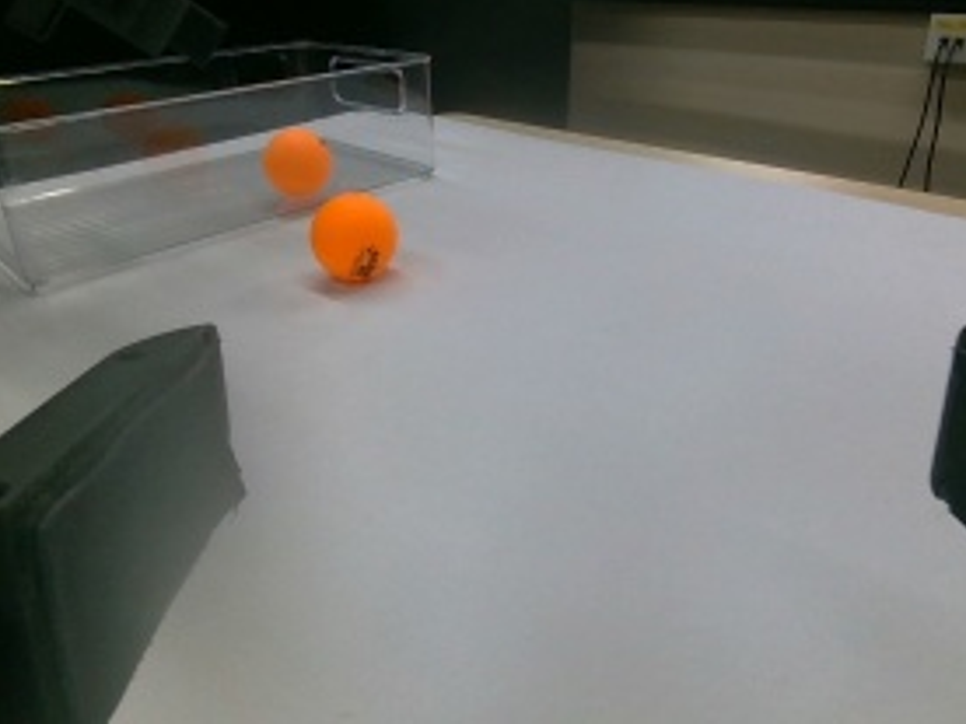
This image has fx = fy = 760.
(1) What's the depth to the orange ball located at (355, 225) in cm? Round it.
Solution: 34
(2) Grasp planning: width of the orange ball located at (355, 225) in cm? Round it.
Solution: 4
